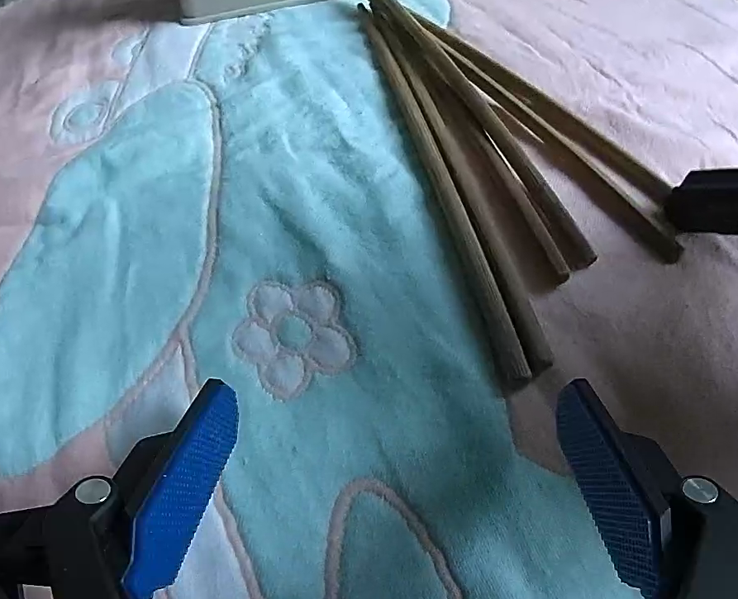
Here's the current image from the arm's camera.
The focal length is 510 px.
[request] the depth at the point at (414, 32)?
[reply] 8.8 inches
[request] Tell which is farther away: the point at (609, 463) or the point at (486, 311).
[reply] the point at (486, 311)
[request] What's the distance from my viewpoint to the point at (726, 371)?
[reply] 5.4 inches
[request] depth of the point at (611, 292)
[reply] 6.1 inches
[request] Any idea how far the point at (611, 292) is from the point at (47, 250)?
[reply] 8.3 inches
[request] How far is the point at (326, 249) from where the picture was taken?
[reply] 6.7 inches
[request] Distance between the point at (609, 463) and the point at (414, 32) please
[reply] 8.4 inches
